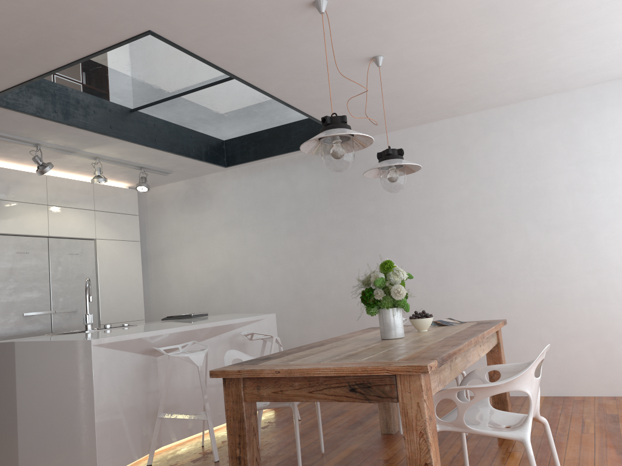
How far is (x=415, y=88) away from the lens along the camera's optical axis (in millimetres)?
4139

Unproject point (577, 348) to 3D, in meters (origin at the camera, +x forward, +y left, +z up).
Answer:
(4.36, -2.16, -0.94)

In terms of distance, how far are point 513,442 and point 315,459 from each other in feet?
4.01

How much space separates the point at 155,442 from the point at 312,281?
2.40 metres

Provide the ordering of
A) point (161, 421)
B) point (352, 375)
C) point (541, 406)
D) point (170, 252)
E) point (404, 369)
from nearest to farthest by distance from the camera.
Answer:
1. point (404, 369)
2. point (352, 375)
3. point (161, 421)
4. point (541, 406)
5. point (170, 252)

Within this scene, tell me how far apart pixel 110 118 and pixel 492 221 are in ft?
11.2

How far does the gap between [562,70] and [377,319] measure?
266 cm

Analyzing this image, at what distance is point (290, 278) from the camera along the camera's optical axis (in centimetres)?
565

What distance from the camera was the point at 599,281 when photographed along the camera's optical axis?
432cm

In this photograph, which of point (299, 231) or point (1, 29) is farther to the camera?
point (299, 231)

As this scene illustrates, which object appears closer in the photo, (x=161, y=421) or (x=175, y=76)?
(x=161, y=421)

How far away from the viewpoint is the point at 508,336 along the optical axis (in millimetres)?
4621

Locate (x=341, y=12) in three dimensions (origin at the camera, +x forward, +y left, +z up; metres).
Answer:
(2.90, -0.16, 1.19)

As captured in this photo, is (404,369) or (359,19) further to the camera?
(359,19)

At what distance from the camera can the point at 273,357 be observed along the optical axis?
2.62 metres

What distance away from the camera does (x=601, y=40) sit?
3.59 m

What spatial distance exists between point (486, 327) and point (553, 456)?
0.81 metres

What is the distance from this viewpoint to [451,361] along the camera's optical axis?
2.38 metres

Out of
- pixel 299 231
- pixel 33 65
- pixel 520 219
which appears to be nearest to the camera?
pixel 33 65

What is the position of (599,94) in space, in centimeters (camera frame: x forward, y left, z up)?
(440, -236, 113)

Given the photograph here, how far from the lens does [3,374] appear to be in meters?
3.38

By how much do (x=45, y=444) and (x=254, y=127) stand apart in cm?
352

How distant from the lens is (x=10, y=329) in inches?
190
